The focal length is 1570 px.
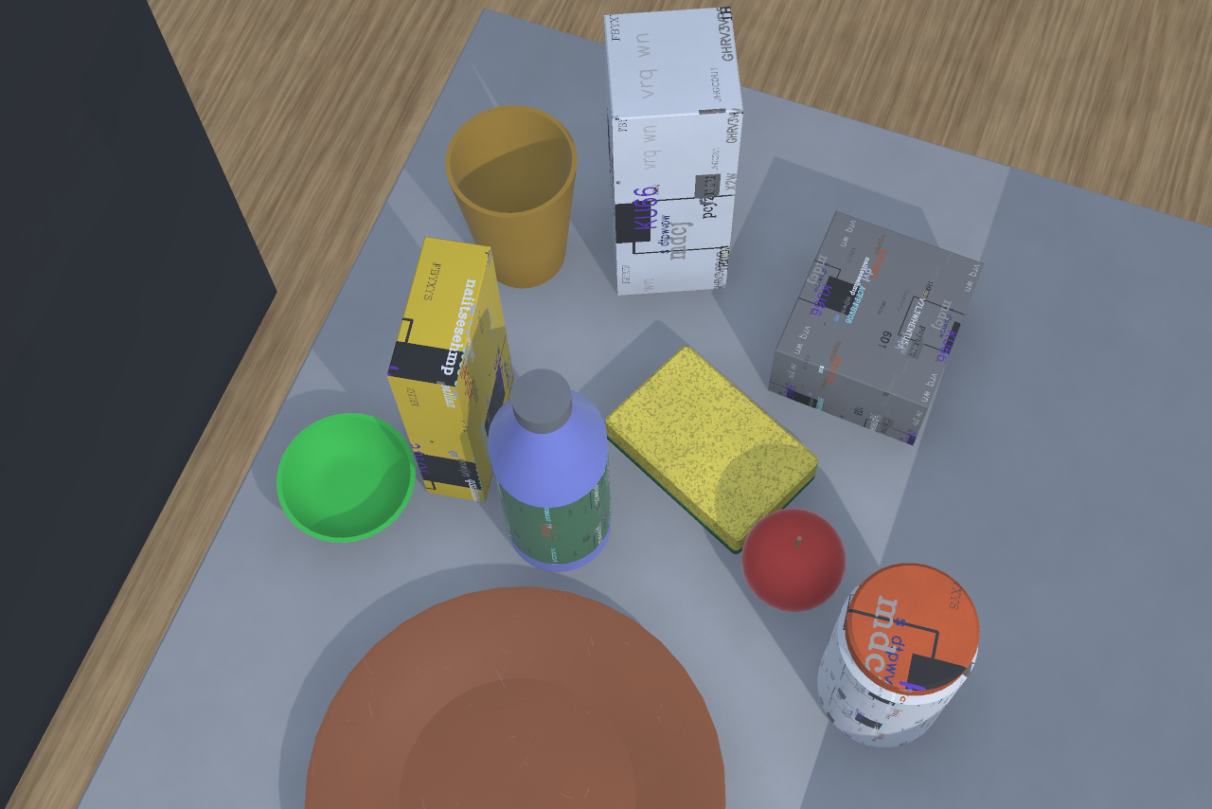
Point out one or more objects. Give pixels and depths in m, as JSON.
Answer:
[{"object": "sponge", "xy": [710, 447], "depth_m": 0.935}, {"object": "box", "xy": [672, 147], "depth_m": 0.857}]

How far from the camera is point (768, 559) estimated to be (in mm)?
882

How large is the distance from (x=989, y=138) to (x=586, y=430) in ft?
3.776

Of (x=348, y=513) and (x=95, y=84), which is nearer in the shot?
(x=348, y=513)

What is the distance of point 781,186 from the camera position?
104.1 centimetres

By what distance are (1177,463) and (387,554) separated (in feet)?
1.580

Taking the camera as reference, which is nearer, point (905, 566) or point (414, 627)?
point (905, 566)

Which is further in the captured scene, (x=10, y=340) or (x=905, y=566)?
(x=10, y=340)

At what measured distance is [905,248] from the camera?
37.51 inches

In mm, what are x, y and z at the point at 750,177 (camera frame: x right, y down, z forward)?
(96, -151, 1044)

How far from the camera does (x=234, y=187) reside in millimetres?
1814

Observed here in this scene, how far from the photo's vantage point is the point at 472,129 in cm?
94.2

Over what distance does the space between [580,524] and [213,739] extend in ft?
0.809

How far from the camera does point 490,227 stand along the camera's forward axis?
93.0cm

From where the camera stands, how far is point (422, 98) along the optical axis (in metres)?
1.858

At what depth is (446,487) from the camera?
941 millimetres

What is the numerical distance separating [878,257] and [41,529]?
2.767ft

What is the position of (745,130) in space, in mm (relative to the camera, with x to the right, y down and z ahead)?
(94, -185, 1059)
